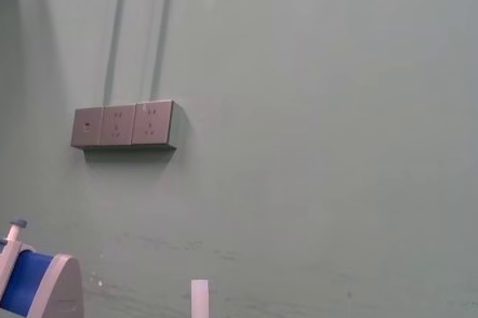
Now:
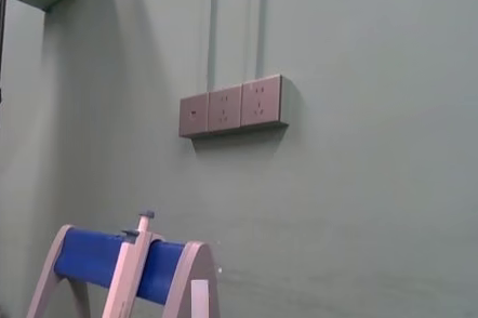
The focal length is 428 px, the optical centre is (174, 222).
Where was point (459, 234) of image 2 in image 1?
[310, 263]
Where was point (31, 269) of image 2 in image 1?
out of view
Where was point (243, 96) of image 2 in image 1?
[136, 116]
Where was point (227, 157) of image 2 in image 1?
[116, 172]
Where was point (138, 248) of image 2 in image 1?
[5, 257]
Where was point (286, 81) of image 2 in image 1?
[177, 107]
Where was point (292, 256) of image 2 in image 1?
[169, 274]
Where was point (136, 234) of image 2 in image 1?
[4, 242]
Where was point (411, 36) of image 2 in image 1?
[286, 84]
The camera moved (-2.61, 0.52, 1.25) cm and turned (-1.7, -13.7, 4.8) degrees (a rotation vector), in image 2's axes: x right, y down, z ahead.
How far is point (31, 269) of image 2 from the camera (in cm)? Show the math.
In image 1: out of view, so can't triangulate
Depth ≈ 155.1 cm
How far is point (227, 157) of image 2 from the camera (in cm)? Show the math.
In image 1: (116, 172)
Lens distortion: small
Without the rotation = (116, 172) rotated by (1.7, 13.7, -4.8) degrees = (214, 160)
Parallax in x = 214 − 227 = -13 px
Pixels from centre = 214 − 174 = 40 px
Depth = (focal length × move right − pixels from centre × move ahead) / parallax = (428 × (-2.61) − 40 × 1.25) / (-13) = (-1117.08 − 50) / (-13) = -1167.08 / (-13) = 89.8 cm
